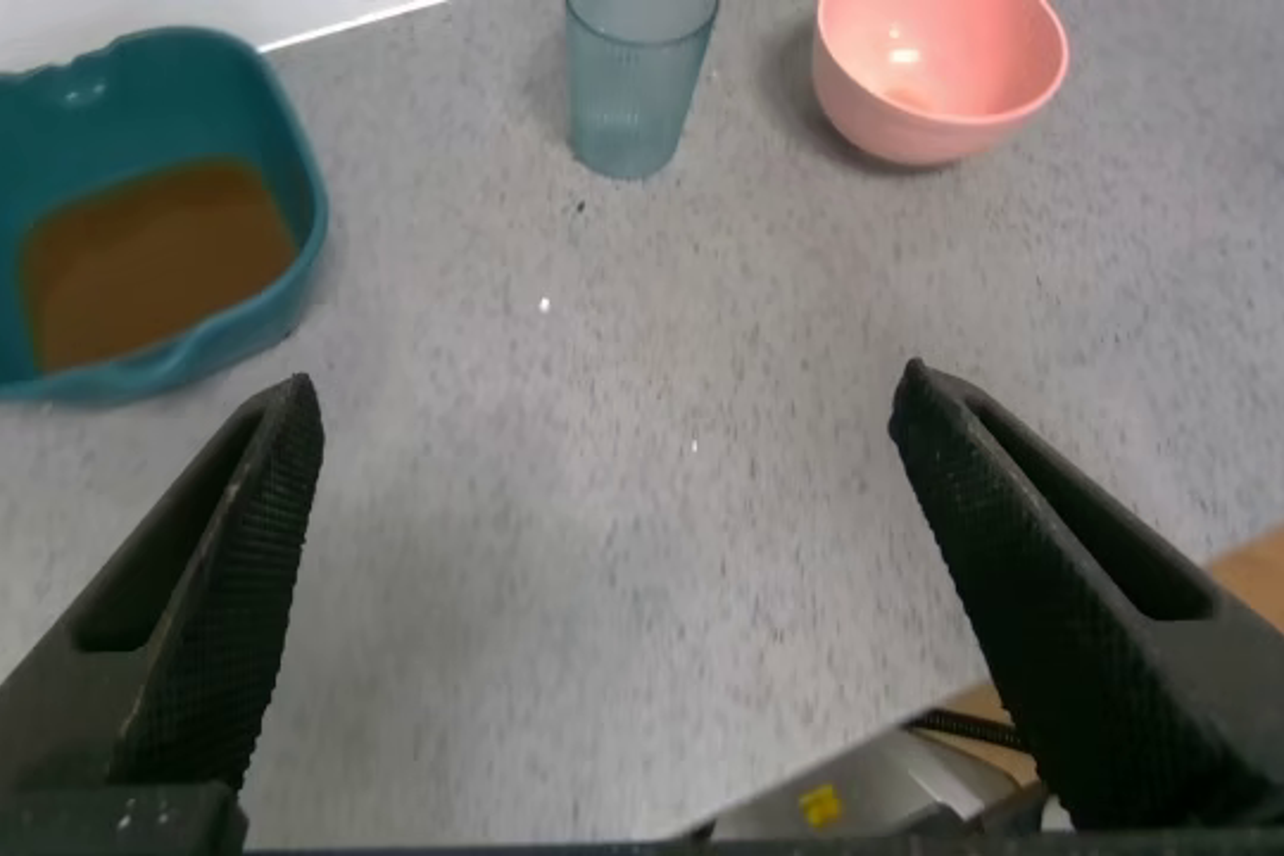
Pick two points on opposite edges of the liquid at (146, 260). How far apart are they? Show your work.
Real size ≈ 15.4 cm
Opposite edges: (27, 309), (276, 208)
Apparent size = √((276 − 27)² + (309 − 208)²) = 269 px
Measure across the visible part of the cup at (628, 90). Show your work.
Real size ≈ 7.0 cm
Opposite edges: (569, 90), (693, 90)
Apparent size = 693 − 569 = 124 px
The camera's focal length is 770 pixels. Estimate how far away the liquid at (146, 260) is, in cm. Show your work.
Depth = focal length × real size ÷ apparent size = 770 × 15.4 ÷ 269 = 44.1 cm
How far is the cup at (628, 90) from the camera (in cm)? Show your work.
Depth = focal length × real size ÷ apparent size = 770 × 7.0 ÷ 124 = 43.5 cm
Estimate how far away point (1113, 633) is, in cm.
7.6
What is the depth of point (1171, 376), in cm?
44.0
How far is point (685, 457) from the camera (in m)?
0.417
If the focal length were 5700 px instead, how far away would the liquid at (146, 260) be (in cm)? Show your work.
Depth = focal length × real size ÷ apparent size = 5700 × 15.4 ÷ 269 = 326.3 cm
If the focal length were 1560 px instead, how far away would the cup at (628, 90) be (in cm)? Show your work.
Depth = focal length × real size ÷ apparent size = 1560 × 7.0 ÷ 124 = 88.1 cm
